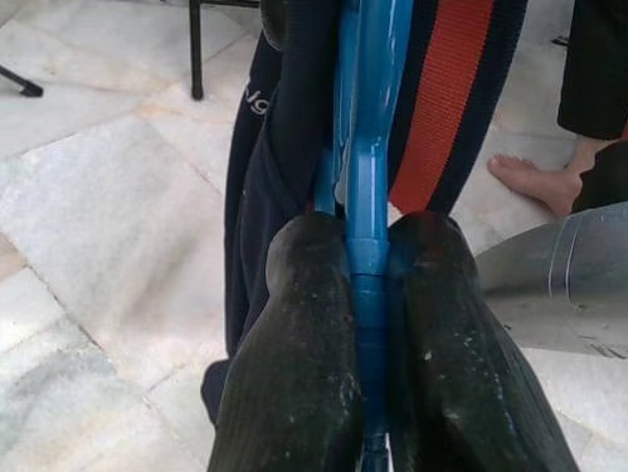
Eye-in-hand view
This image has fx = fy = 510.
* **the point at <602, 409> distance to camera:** 30.9 inches.
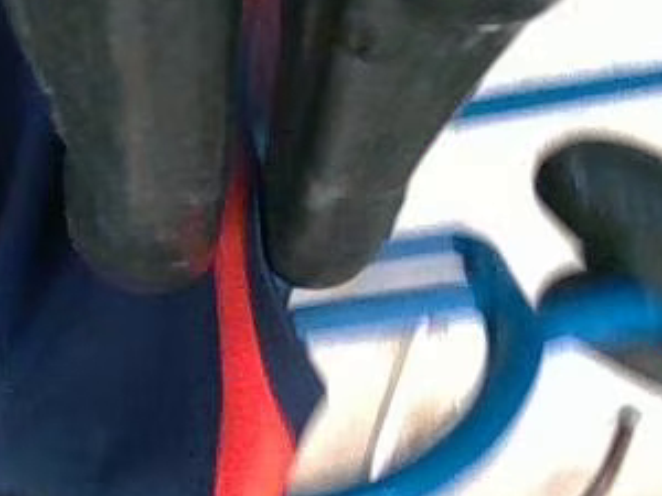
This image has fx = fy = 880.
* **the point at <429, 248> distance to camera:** 6.1 inches.
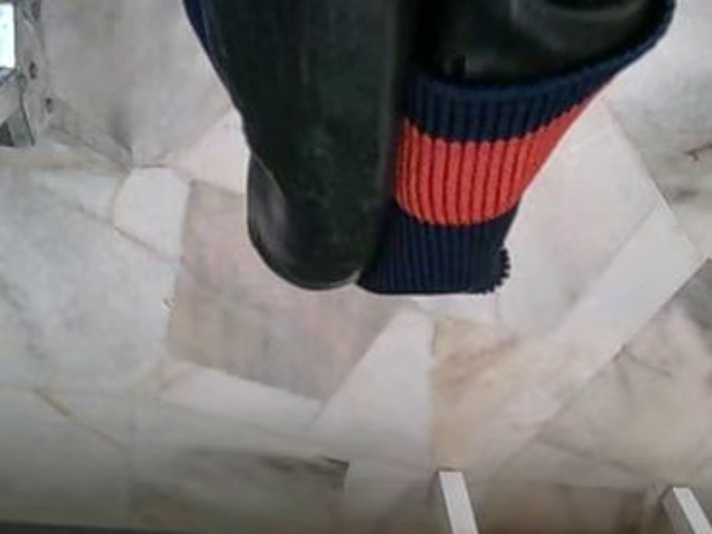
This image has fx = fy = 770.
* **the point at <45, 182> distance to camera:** 31.7 inches.
